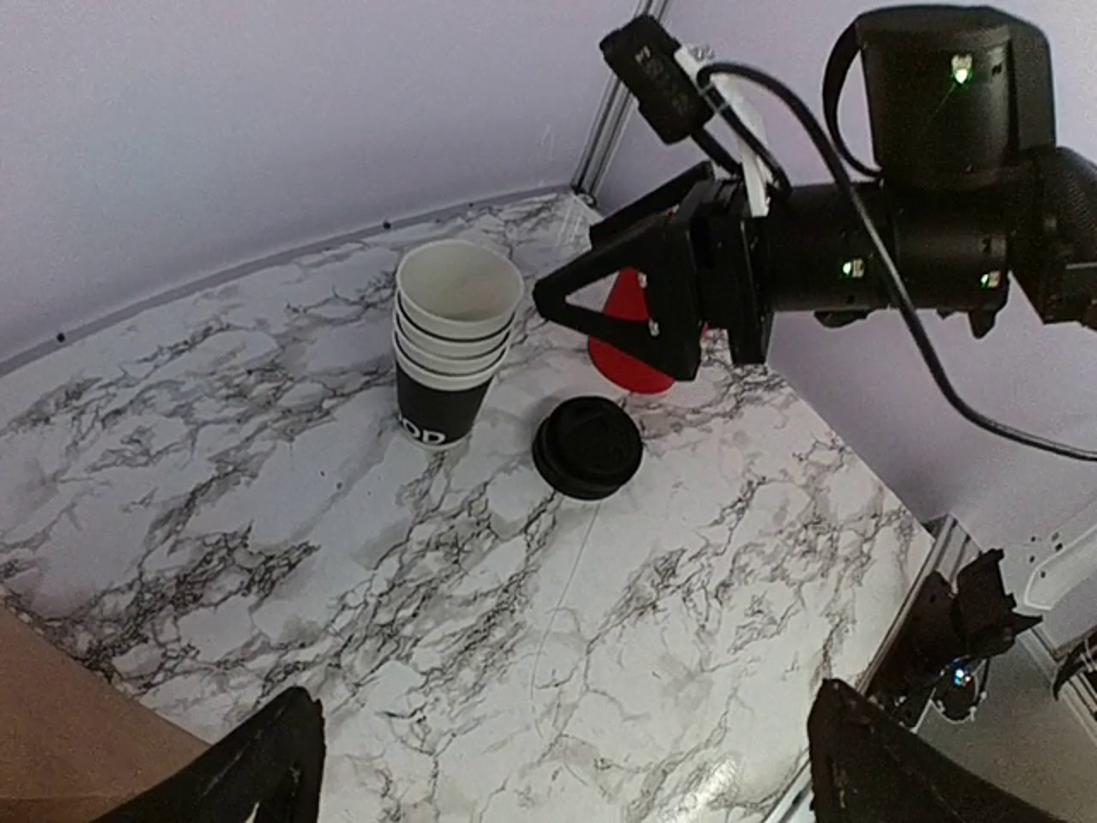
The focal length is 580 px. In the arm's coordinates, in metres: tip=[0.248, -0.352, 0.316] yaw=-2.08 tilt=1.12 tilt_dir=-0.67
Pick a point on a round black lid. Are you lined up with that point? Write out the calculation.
Round black lid: pixel (588, 446)
Where the gripper would land if lowered straight down: (425, 782)
Gap right in the image ≈ 0.108 m
Gap up in the image ≈ 0.268 m
Image right, in the arm's axes = (cos(yaw), sin(yaw)) = (cos(-2.08), sin(-2.08)) = (-0.487, -0.873)
Image up, in the arm's axes = (-sin(yaw), cos(yaw)) = (0.873, -0.487)
Move = gap right * image right + gap up * image up = 0.108 * (-0.487, -0.873) + 0.268 * (0.873, -0.487) = (0.181, -0.225) m
Target = tip + move = (0.248, -0.352) + (0.181, -0.225) = (0.429, -0.577) m
Length of the move = sqrt(0.181^2 + (-0.225)^2) = 0.289 m
Lined up (within 0.02 m)? 0.289 >= 0.02, so no
